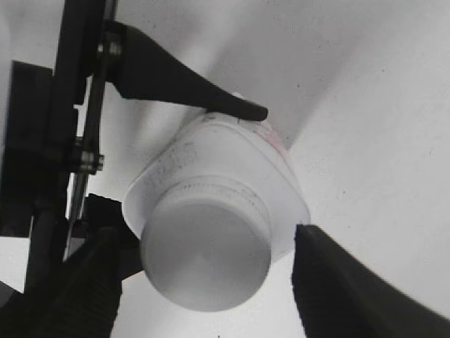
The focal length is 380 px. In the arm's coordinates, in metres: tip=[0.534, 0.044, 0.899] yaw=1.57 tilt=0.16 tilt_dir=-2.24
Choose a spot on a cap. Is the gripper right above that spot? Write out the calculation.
Cap: at (206, 251)
Where the gripper would land: (207, 255)
Error right in the image: about -0.001 m
Error up in the image: about 0.003 m
Image right, in the arm's axes = (cos(yaw), sin(yaw)) = (cos(1.57), sin(1.57)) = (0.001, 1.000)
Image up, in the arm's axes = (-sin(yaw), cos(yaw)) = (-1.000, 0.001)
Move = error right * image right + error up * image up = -0.001 * (0.001, 1.000) + 0.003 * (-1.000, 0.001) = (-0.003, -0.001) m
Target = tip + move = (0.534, 0.044) + (-0.003, -0.001) = (0.531, 0.043) m
Length of the move = sqrt((-0.003)^2 + (-0.001)^2) = 0.003 m
Lined up (within 0.02 m)? 0.003 < 0.02, so yes
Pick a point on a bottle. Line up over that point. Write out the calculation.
Bottle: at (218, 158)
Where the gripper would land: (207, 255)
Error right in the image: about 0.001 m
Error up in the image: about 0.025 m
Image right, in the arm's axes = (cos(yaw), sin(yaw)) = (cos(1.57), sin(1.57)) = (0.001, 1.000)
Image up, in the arm's axes = (-sin(yaw), cos(yaw)) = (-1.000, 0.001)
Move = error right * image right + error up * image up = 0.001 * (0.001, 1.000) + 0.025 * (-1.000, 0.001) = (-0.025, 0.001) m
Target = tip + move = (0.534, 0.044) + (-0.025, 0.001) = (0.509, 0.045) m
Length of the move = sqrt((-0.025)^2 + 0.001^2) = 0.025 m
Lined up before moving (within 0.02 m)? 0.025 >= 0.02, so no
